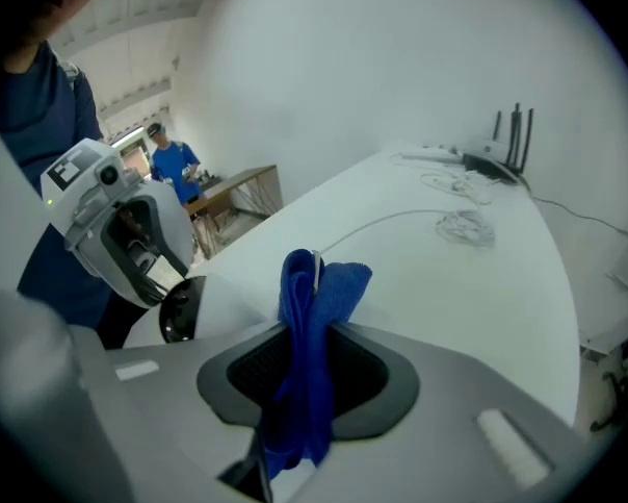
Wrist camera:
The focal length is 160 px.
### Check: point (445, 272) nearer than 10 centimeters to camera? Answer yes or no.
No.

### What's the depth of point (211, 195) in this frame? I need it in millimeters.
1044 millimeters.

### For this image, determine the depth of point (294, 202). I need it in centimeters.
42.5 centimeters.

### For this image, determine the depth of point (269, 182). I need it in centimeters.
142.7 centimeters.

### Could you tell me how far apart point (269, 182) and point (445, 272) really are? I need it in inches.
61.5 inches.

